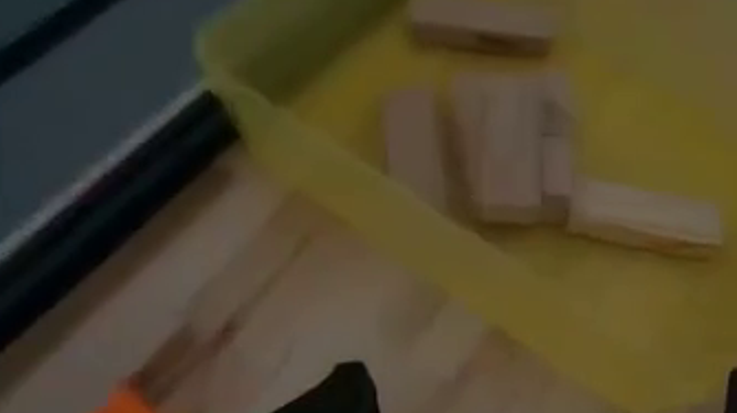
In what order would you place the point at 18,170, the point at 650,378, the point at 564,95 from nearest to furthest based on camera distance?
the point at 650,378
the point at 564,95
the point at 18,170

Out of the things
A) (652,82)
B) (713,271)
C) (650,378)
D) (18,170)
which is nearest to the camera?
(650,378)

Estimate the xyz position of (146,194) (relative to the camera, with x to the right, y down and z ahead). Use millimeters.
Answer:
(-96, -4, 339)

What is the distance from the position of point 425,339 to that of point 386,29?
0.600ft

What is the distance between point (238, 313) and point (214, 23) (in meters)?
0.12

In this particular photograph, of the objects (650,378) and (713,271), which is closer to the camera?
(650,378)

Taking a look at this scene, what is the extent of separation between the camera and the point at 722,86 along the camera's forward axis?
349 mm

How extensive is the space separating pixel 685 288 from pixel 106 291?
25.8cm

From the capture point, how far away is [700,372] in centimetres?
28.6

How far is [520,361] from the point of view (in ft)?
0.98

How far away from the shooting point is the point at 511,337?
30.4cm

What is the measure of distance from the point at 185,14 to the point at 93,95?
270 millimetres

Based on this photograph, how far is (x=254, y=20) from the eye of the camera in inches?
13.15

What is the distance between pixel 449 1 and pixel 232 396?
23.5 centimetres

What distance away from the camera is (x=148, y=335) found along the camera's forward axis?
310 millimetres

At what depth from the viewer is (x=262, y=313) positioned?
1.044 ft

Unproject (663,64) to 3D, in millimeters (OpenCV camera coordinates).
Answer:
(157, -77, 368)

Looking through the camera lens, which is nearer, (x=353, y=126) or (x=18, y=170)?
(x=353, y=126)

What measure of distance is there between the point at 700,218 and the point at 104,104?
139.1 cm

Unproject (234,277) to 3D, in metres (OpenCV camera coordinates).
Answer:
(-0.058, 0.032, 0.328)

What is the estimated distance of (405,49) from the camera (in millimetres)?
397

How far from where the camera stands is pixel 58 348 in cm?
31.2

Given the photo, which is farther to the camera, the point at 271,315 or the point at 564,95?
the point at 564,95
